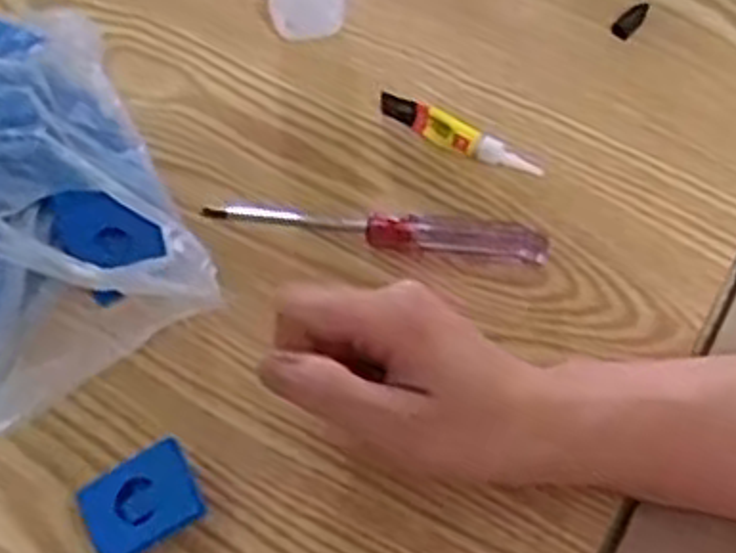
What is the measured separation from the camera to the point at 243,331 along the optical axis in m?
0.500

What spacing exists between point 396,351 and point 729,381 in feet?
0.419

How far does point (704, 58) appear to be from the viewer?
54.8cm

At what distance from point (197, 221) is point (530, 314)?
0.509 feet

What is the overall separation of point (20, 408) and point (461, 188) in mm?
209

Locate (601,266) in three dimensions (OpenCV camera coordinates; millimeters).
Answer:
(103, -4, 504)

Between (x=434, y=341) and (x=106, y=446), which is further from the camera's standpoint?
(x=106, y=446)

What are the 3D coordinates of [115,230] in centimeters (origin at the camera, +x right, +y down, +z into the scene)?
(-11.0, -2.1, 50.6)

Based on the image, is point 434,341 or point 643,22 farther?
point 643,22

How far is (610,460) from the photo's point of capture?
425 millimetres

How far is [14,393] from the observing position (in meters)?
0.475

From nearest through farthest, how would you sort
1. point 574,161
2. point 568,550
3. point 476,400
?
point 476,400, point 568,550, point 574,161

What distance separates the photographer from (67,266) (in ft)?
1.586

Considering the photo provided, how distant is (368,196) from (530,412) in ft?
0.481

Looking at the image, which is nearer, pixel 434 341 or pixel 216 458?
pixel 434 341

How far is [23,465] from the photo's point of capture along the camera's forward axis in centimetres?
48.1

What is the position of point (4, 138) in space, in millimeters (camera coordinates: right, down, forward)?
(-150, -58, 478)

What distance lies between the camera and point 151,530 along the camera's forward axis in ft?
1.482

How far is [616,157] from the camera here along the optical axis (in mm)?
527

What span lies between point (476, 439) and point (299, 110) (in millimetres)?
205

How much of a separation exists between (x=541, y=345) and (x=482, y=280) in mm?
38

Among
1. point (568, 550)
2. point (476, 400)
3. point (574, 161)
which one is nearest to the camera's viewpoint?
point (476, 400)

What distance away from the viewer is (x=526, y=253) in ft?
1.648
